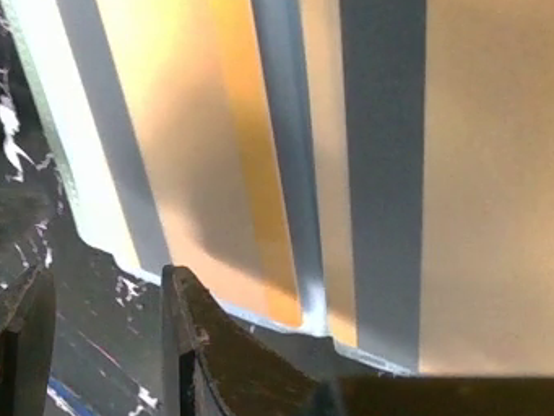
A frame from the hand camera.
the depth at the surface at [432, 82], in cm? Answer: 11.4
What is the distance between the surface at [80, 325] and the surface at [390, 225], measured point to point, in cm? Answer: 16.0
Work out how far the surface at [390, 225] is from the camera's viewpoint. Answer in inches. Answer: 5.3
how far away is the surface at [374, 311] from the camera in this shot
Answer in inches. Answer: 5.9
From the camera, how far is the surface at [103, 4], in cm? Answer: 14.4
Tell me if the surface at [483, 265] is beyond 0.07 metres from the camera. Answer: Yes
